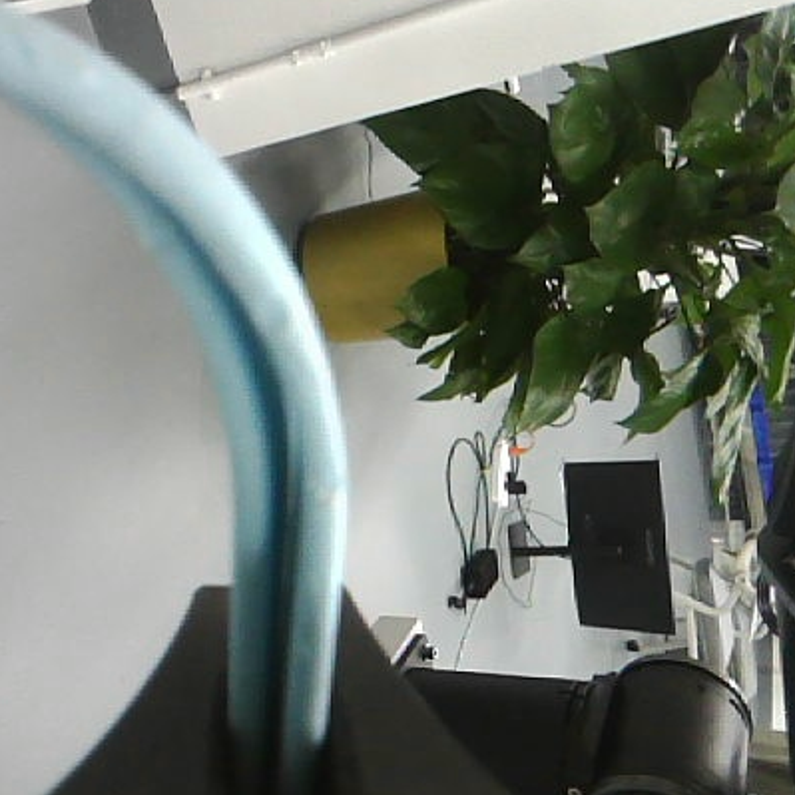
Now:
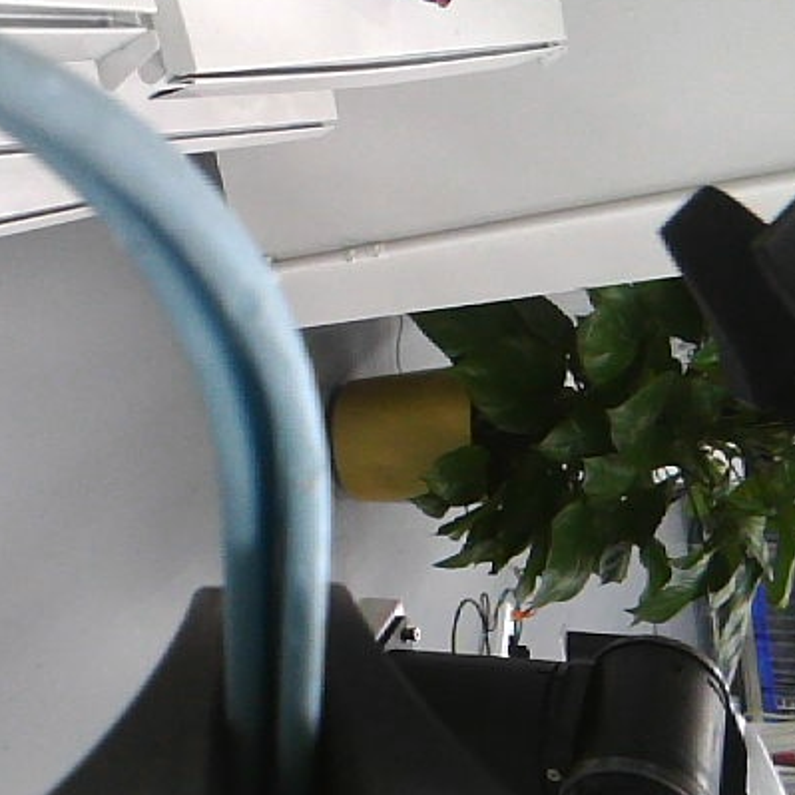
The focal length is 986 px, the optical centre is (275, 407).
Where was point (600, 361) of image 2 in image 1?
[576, 155]
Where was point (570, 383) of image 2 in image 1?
[550, 194]
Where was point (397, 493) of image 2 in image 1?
[373, 326]
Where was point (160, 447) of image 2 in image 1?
[108, 287]
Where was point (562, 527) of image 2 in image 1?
[545, 342]
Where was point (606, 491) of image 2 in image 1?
[590, 300]
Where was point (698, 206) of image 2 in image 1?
moved
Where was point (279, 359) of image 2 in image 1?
moved
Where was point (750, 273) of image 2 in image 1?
moved
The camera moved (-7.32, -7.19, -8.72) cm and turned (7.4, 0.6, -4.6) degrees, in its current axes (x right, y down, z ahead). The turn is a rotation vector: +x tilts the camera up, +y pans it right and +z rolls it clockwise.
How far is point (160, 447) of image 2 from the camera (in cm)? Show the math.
In image 1: (108, 287)
Lens distortion: small
Without the rotation = (108, 287) rotated by (-7.4, -0.6, 4.6) degrees = (104, 401)
Disparity in x = 104 - 160 = -56 px
Pixels from centre = 104 - 275 = -171 px
Depth = (focal length * move right - pixels from centre * move ahead) / disparity = (986 * (-7.32) - (-171) * (-8.72)) / (-56) = (-7217.52 - 1491.12) / (-56) = -8708.64 / (-56) = 155.5 cm
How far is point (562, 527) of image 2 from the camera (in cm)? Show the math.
In image 1: (545, 342)
Lens distortion: small
Without the rotation = (545, 342) rotated by (-7.4, -0.6, 4.6) degrees = (533, 491)
Disparity in y = 491 - 527 = -36 px
Pixels from centre = 491 - 407 = 84 px
Depth = (focal length * move down - pixels from centre * move ahead) / disparity = (986 * (-7.19) - 84 * (-8.72)) / (-36) = (-7089.34 - (-732.48)) / (-36) = -6356.86 / (-36) = 176.6 cm
